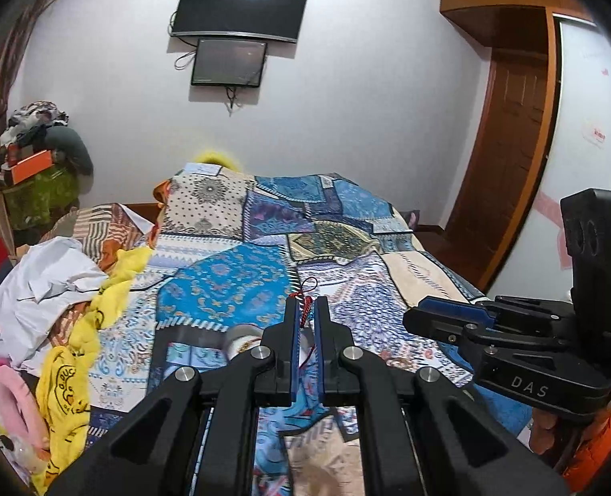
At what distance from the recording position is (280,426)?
0.675 feet

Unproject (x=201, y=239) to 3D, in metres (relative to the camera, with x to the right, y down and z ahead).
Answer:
(-0.260, -0.020, 0.577)

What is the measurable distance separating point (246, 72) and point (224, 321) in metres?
1.326

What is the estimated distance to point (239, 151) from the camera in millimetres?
1400

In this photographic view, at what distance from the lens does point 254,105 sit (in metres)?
1.259

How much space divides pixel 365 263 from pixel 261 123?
125.4 centimetres

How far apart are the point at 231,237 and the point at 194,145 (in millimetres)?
1029

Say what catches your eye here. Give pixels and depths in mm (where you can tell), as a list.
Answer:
- red cord (307, 301)
- bed (227, 273): 397 mm
- round dish (243, 337): 278 mm

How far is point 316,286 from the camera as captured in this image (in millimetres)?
414

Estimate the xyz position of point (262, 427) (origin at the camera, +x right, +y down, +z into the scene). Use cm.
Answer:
(-4.4, 18.5, 20.0)

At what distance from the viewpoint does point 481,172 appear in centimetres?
167.3

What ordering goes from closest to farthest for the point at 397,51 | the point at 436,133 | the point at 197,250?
the point at 197,250 < the point at 397,51 < the point at 436,133

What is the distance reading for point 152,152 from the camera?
1.216 meters

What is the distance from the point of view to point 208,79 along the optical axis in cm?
103.7

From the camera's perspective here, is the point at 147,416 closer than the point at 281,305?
Yes

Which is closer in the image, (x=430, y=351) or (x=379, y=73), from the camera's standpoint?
(x=430, y=351)

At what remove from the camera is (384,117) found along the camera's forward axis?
59.22 inches

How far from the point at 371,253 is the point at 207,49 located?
4.438 feet
